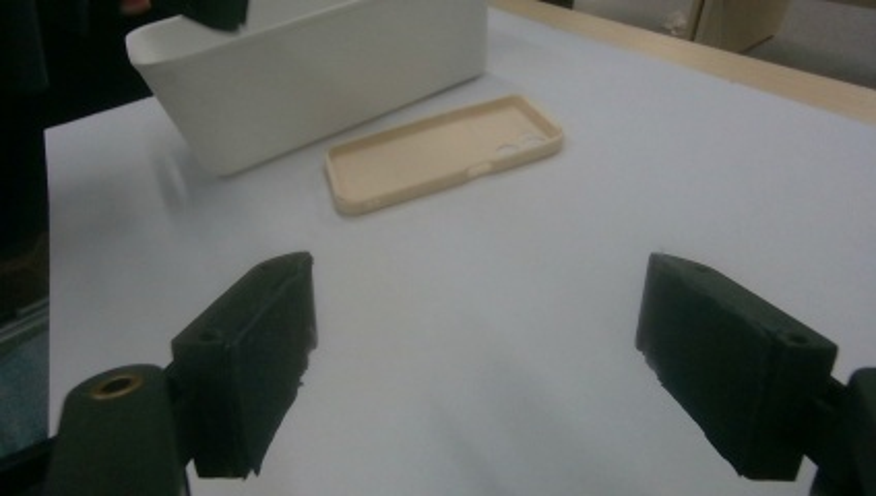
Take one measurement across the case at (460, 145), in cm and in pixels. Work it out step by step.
Real size ≈ 17.1 cm
Edges: (328, 186), (547, 119)
Size in pixels = √((547 - 328)² + (186 - 119)²) = 229 px
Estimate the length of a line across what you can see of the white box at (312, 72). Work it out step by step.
Real size ≈ 26.2 cm
Edges: (162, 104), (487, 35)
Size in pixels = √((487 - 162)² + (104 - 35)²) = 332 px
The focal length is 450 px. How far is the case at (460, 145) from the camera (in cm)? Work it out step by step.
Depth = focal length · real size / size in pixels = 450 · 17.1 / 229 = 33.6 cm
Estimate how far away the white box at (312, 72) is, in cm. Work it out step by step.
Depth = focal length · real size / size in pixels = 450 · 26.2 / 332 = 35.5 cm
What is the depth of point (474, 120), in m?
0.36
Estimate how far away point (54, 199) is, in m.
0.36
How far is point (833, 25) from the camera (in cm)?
187.7
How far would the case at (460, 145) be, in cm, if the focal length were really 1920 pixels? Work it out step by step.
Depth = focal length · real size / size in pixels = 1920 · 17.1 / 229 = 143.4 cm
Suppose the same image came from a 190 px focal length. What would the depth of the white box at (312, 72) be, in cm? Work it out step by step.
Depth = focal length · real size / size in pixels = 190 · 26.2 / 332 = 15.0 cm
